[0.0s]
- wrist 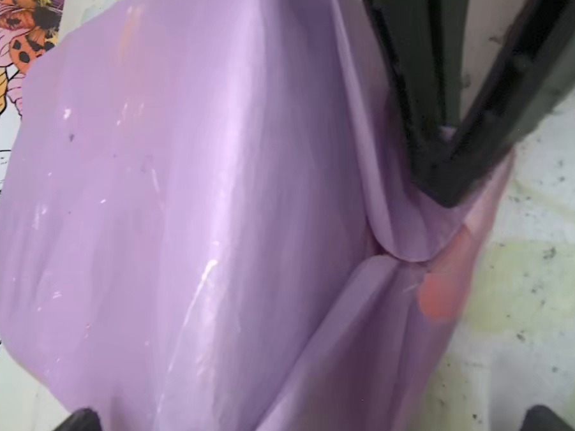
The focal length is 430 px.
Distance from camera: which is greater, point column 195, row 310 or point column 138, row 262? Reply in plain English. It would be point column 138, row 262.
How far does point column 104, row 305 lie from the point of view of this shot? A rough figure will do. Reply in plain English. 13 cm or so.
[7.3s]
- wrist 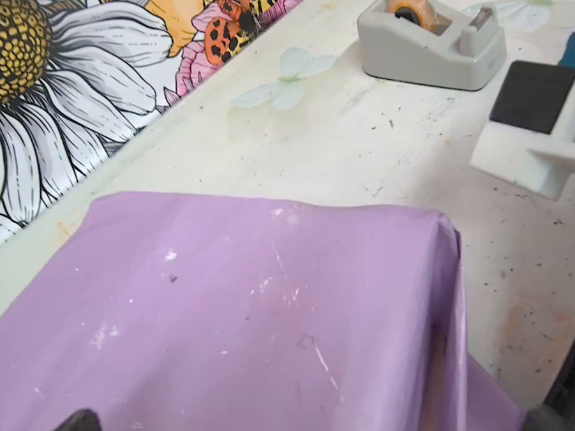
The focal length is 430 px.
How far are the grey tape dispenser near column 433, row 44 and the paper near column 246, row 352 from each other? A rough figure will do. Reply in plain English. Just about 27 cm.
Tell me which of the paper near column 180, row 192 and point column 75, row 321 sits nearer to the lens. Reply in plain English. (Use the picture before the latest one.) The paper near column 180, row 192, I think.
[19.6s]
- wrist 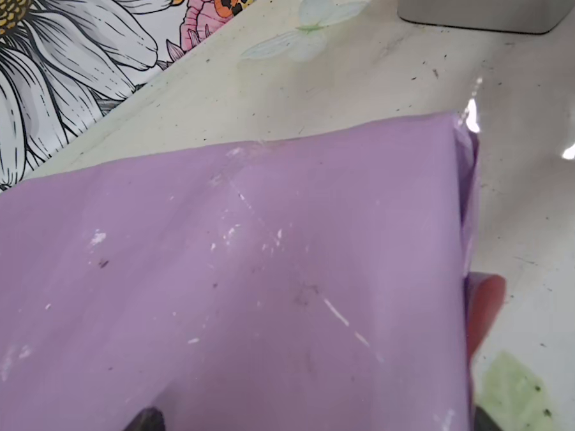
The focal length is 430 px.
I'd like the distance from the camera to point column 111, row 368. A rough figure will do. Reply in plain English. About 12 cm from the camera.
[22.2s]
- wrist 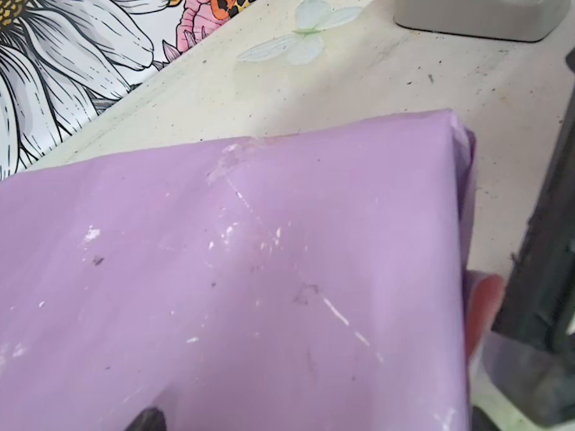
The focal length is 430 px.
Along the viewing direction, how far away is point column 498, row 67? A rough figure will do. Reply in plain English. 26 cm.
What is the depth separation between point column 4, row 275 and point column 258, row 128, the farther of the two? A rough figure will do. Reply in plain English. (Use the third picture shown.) Point column 258, row 128 is 14 cm farther back.
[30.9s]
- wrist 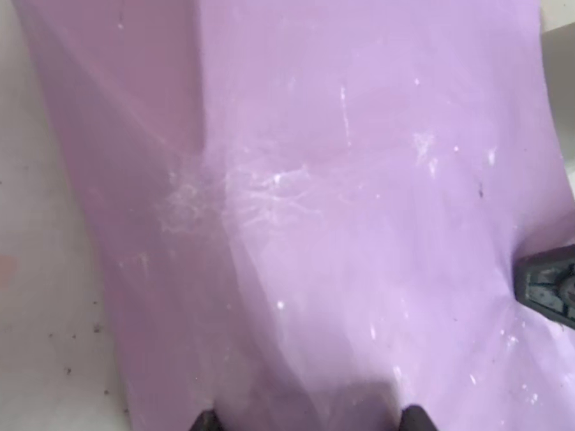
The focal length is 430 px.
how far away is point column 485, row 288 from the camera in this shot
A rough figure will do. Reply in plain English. 13 cm from the camera.
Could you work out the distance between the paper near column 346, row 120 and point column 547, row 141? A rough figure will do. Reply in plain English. Close to 10 cm.
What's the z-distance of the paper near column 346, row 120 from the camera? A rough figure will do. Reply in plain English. 9 cm.
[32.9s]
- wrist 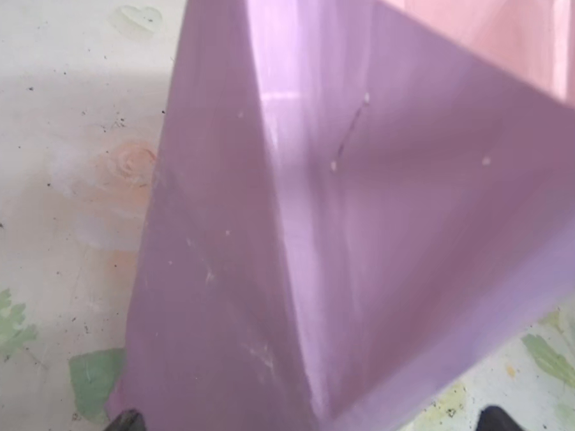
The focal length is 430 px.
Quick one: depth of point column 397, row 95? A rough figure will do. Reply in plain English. Depth: 6 cm.
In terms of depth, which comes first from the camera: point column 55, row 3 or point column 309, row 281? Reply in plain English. The nearer one is point column 309, row 281.
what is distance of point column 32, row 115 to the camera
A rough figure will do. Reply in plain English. Roughly 27 cm from the viewpoint.
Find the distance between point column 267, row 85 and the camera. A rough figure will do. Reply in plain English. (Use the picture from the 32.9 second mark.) Approximately 7 cm.
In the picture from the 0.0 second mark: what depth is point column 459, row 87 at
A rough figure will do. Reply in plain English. Roughly 10 cm from the viewpoint.
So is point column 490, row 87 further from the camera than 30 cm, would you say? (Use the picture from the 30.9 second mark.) no
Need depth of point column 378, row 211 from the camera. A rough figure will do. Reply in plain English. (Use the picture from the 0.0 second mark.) 11 cm or so.
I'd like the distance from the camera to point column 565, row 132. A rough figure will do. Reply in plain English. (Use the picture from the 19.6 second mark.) I'd say 21 cm.
